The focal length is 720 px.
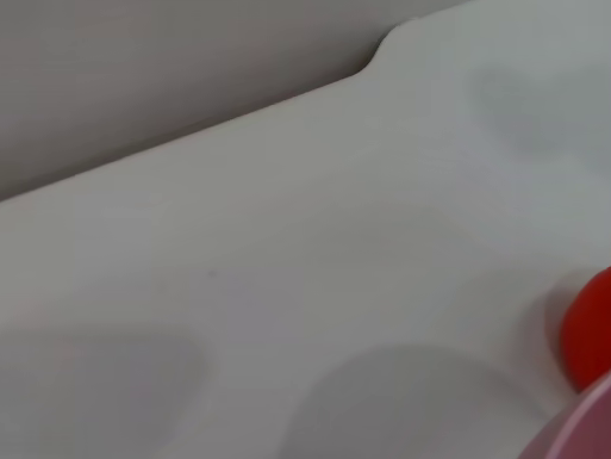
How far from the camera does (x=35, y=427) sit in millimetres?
290

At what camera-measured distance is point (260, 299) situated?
1.124 feet

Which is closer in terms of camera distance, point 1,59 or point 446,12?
point 1,59

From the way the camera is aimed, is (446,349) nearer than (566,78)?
Yes

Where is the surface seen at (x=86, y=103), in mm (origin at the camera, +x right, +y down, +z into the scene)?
(-110, -64, 368)

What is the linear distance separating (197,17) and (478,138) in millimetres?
176

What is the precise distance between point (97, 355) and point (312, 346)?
0.096 metres

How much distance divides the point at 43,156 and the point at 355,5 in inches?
7.77

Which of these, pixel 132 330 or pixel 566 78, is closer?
pixel 132 330

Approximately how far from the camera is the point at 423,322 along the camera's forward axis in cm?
35.3

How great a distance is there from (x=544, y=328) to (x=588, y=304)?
1.11 inches

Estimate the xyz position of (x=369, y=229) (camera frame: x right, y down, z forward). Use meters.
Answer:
(0.033, 0.000, 0.378)

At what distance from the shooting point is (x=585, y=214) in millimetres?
413

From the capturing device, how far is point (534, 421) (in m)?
0.336

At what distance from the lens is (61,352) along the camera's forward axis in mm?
310

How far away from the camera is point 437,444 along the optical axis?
1.051 ft

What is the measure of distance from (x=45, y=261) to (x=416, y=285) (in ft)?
0.584

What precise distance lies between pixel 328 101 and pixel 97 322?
0.188 meters

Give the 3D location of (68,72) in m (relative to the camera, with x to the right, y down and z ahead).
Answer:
(-0.112, -0.074, 0.345)

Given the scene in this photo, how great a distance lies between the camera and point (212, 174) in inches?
14.92

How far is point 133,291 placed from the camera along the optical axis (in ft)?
1.090
